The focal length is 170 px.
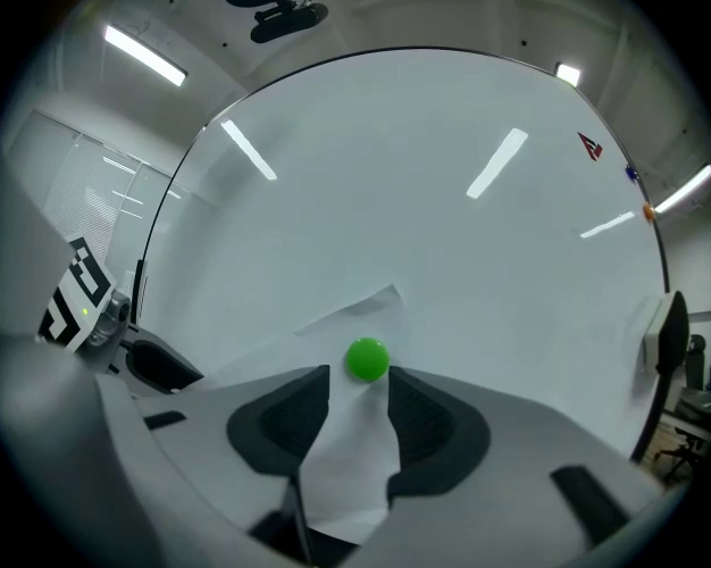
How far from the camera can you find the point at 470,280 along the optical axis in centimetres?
10.9

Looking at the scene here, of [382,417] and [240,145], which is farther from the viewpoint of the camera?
[240,145]

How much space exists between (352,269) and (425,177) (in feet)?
0.340

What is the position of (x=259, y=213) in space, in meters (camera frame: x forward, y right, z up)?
(0.176, -0.112, 0.083)

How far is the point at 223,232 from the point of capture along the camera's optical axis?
0.192m

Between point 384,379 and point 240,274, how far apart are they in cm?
17.7

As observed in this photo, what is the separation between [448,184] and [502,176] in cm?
5.7

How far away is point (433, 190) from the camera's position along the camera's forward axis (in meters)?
0.126

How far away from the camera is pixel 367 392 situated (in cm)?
11.6

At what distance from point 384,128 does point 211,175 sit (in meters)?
0.333

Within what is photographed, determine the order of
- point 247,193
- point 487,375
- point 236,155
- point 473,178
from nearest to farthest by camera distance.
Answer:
point 487,375
point 473,178
point 247,193
point 236,155

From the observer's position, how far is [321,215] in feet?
0.494

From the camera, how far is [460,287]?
110 mm

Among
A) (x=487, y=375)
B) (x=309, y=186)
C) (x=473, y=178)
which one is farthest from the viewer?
(x=309, y=186)

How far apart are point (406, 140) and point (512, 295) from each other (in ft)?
0.570

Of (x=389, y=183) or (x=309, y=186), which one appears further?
(x=309, y=186)

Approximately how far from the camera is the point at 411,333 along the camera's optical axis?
0.115 meters

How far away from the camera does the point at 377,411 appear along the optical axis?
0.365 ft

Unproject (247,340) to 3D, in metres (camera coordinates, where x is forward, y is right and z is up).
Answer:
(0.153, -0.110, -0.057)

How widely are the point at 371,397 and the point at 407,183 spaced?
0.578 ft

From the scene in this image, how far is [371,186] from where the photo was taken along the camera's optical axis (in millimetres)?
142

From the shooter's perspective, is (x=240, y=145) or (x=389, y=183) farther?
(x=240, y=145)

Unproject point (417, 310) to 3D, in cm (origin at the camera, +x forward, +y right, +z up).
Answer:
(11.6, 4.4, -1.9)
